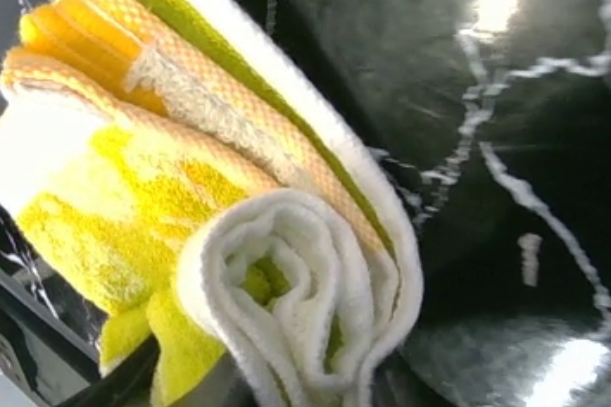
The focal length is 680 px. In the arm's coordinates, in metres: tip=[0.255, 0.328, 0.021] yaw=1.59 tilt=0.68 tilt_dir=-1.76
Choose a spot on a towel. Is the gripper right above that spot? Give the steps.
Towel: pixel (273, 257)
Where the gripper would land: (350, 309)
Gap right in the image ≈ -0.005 m
Gap up in the image ≈ 0.027 m
Image right, in the arm's axes = (cos(yaw), sin(yaw)) = (cos(1.59), sin(1.59)) = (-0.019, 1.000)
Image up, in the arm's axes = (-sin(yaw), cos(yaw)) = (-1.000, -0.019)
Move = gap right × image right + gap up × image up = -0.005 × (-0.019, 1.000) + 0.027 × (-1.000, -0.019) = (-0.027, -0.006) m
New position = tip + move = (0.255, 0.328) + (-0.027, -0.006) = (0.228, 0.322) m
Length of the move = √((-0.027)² + (-0.006)²) = 0.028 m
Lined up (within 0.02 m)? 0.028 ≥ 0.02, so no
